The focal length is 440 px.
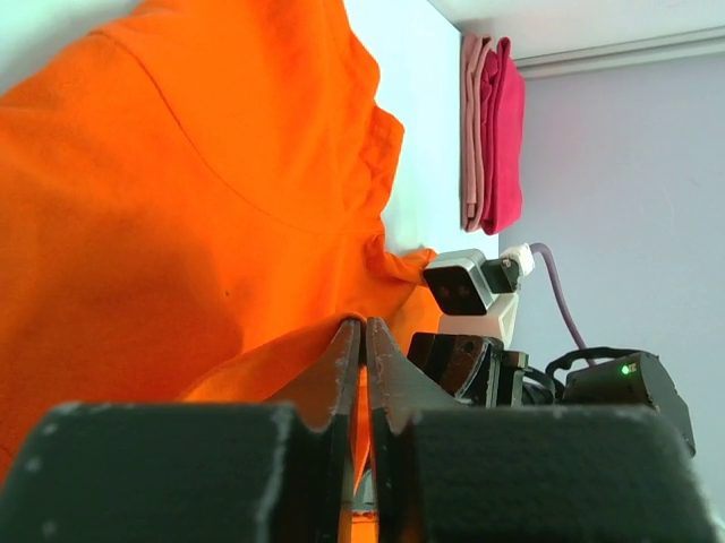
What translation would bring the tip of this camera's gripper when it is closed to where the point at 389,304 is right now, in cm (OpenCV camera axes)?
(2.0, 0.7, 15.8)

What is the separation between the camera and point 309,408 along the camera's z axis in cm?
7.5

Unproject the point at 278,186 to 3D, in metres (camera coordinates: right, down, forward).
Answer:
(-0.039, -0.038, 0.205)

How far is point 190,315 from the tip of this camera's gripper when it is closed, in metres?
0.065

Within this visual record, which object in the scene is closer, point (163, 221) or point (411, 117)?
point (163, 221)

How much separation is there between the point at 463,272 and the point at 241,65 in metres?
0.176

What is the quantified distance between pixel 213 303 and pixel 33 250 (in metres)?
0.070

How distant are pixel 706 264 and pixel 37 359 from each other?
2.690 feet

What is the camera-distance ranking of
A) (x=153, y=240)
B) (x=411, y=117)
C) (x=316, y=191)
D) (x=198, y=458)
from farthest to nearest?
(x=411, y=117) → (x=316, y=191) → (x=153, y=240) → (x=198, y=458)

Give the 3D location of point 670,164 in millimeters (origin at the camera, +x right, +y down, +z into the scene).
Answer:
(460, -156, 657)

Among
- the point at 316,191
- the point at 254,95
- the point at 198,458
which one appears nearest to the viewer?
the point at 198,458

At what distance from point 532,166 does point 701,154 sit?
23.3 centimetres

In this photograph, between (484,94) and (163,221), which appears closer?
(163,221)

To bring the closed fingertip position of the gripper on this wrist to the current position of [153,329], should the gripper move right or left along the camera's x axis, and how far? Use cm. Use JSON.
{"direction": "left", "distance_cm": 7.0}

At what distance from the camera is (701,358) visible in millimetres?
696

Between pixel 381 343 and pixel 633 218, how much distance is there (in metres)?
0.724

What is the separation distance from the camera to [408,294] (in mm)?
326

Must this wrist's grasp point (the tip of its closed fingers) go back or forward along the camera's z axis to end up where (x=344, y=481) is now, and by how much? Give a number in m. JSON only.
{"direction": "back", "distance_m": 0.091}

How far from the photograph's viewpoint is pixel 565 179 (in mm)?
723

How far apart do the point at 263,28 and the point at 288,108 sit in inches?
1.32

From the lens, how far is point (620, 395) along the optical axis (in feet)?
0.902

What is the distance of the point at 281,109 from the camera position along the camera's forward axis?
20.3 cm

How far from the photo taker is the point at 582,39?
587 millimetres

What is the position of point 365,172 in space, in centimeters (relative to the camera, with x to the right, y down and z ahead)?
(0.1, -6.2, 28.3)

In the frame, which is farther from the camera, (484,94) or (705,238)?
(705,238)

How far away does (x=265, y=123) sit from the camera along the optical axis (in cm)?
19.5

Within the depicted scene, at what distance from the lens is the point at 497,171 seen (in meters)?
0.510
